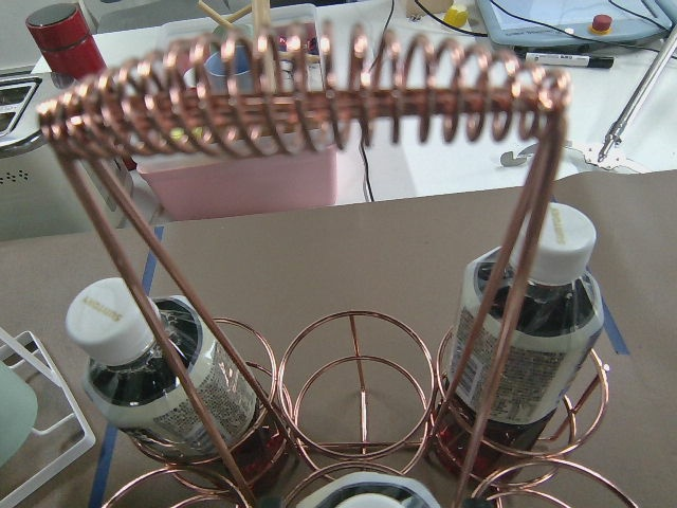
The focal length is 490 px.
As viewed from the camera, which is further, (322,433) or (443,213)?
(443,213)

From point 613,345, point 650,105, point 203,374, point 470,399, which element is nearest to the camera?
point 203,374

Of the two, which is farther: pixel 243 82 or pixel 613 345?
pixel 243 82

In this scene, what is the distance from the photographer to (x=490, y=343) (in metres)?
0.21

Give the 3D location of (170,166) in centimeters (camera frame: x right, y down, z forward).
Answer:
(-19.6, -10.5, 57.4)

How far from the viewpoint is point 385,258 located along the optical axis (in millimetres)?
464

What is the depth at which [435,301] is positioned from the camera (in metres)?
0.43

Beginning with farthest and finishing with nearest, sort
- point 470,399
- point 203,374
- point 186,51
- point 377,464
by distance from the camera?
point 377,464, point 470,399, point 203,374, point 186,51

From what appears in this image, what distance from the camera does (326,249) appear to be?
478 mm

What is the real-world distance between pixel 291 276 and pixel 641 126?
0.58 meters

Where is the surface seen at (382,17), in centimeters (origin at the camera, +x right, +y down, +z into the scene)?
(8.6, -47.2, 97.0)

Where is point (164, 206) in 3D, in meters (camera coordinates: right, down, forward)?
(-0.221, -0.063, 0.625)

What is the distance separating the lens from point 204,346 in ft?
0.70

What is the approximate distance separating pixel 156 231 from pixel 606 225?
446 millimetres

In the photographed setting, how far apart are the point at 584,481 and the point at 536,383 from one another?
16.5 cm

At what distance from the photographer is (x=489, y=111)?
8.0 centimetres

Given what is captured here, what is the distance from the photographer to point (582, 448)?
342mm

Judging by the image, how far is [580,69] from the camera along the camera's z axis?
80.5cm

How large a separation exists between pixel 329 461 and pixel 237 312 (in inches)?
6.09

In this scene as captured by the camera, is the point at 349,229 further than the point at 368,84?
Yes

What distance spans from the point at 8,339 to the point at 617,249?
503 mm

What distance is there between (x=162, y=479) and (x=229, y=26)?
511 mm

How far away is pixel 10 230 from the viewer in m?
0.56
